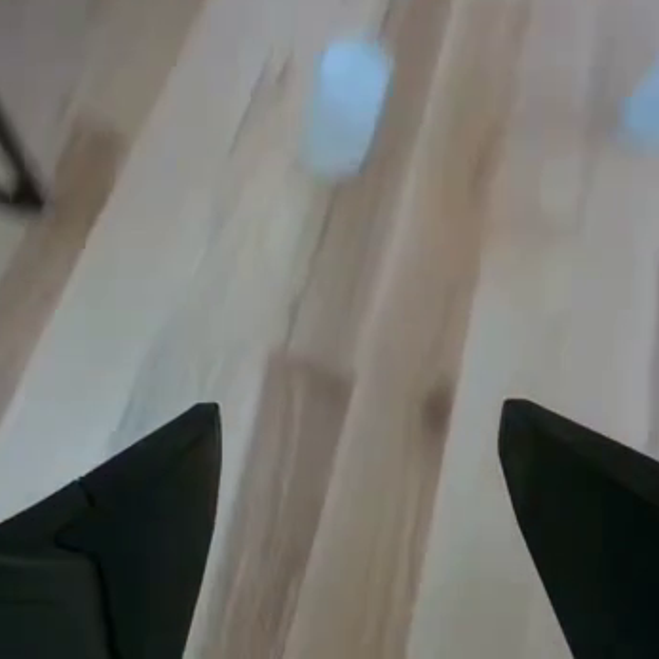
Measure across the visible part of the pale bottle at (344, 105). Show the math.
Physical size ≈ 3.1 cm
Endpoints: (310, 99), (381, 112)
Apparent size = sqrt((381 - 310)^2 + (112 - 99)^2) = 72 px
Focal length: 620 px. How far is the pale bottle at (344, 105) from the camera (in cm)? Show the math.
Distance = focal length * physical size / apparent size = 620 * 3.1 / 72 = 26.7 cm
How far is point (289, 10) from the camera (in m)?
0.34
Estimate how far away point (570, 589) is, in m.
0.08
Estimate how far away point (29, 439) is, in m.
0.24
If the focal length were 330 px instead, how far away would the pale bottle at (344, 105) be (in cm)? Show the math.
Distance = focal length * physical size / apparent size = 330 * 3.1 / 72 = 14.2 cm
